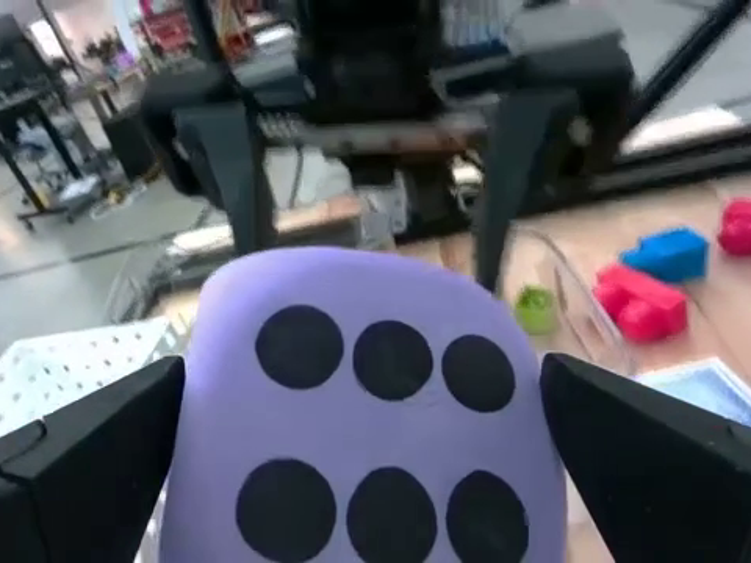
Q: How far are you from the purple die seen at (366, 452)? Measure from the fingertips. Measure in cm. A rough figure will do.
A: ~2 cm
